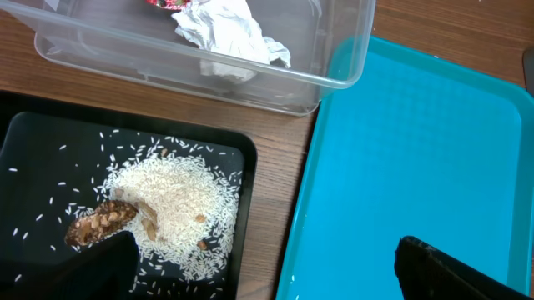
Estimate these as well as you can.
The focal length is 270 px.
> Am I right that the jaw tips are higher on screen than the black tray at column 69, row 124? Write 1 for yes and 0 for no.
0
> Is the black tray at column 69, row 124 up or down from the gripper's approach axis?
down
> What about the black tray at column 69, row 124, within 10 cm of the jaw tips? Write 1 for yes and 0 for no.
0
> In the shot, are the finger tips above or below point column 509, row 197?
below
